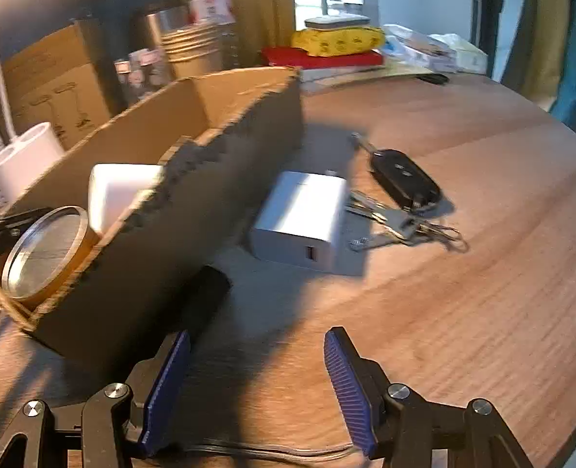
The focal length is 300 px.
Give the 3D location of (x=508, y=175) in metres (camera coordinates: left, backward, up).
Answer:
(-0.215, -0.228, 0.059)

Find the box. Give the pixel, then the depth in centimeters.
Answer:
[174,247], 14.1 centimeters

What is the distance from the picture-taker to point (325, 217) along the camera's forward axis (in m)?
0.164

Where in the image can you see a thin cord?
(286, 451)

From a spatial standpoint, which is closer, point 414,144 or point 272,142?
point 272,142

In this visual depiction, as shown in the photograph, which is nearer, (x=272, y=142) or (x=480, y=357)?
(x=480, y=357)

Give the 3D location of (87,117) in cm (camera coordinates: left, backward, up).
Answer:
(23.7, -28.5, 14.7)

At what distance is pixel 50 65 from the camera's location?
21.4cm

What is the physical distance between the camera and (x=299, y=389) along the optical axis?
0.411ft

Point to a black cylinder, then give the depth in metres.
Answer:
(203, 301), 0.149 metres

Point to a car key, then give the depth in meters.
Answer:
(402, 175), 0.206 meters

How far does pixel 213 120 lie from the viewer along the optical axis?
302 mm

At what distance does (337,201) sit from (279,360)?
9.4 cm

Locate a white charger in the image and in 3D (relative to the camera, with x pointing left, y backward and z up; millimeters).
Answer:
(305, 223), at (-9, -161, 6)

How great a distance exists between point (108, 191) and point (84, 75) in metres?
0.245

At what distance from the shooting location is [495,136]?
0.280 m

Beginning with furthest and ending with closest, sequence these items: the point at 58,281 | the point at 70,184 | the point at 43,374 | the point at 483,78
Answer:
the point at 483,78, the point at 70,184, the point at 43,374, the point at 58,281

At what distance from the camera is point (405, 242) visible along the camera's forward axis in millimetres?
182

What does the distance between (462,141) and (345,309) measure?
24.1cm

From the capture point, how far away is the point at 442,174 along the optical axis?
232mm

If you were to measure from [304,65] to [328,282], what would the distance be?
349 millimetres

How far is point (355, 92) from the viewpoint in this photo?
0.362 metres
